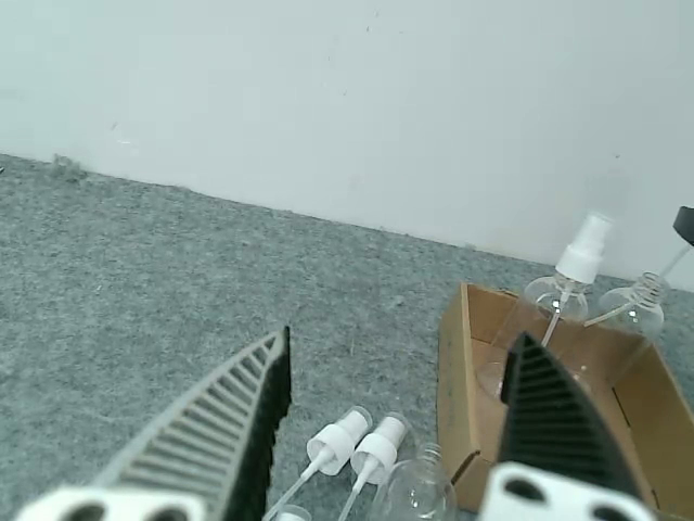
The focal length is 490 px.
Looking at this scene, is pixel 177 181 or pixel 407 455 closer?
pixel 407 455

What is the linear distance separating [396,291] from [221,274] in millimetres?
183

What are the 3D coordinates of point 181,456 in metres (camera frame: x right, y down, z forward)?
(-0.029, 0.034, 0.086)

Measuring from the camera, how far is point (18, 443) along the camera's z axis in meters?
0.309

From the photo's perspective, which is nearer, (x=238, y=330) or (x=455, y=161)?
(x=238, y=330)

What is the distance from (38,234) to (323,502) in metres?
0.368

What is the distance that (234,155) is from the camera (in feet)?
1.942

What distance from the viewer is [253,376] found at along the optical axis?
0.349 ft

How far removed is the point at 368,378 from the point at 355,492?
0.119 m

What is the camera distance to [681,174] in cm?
57.4

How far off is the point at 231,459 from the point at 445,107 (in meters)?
0.519

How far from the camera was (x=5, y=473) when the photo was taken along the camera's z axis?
0.956 feet

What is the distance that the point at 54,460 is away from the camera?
0.305 m

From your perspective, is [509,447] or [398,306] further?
[398,306]

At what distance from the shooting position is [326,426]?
364 mm

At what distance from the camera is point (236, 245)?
525 mm

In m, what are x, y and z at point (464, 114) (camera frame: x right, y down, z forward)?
(0.134, -0.165, 0.548)
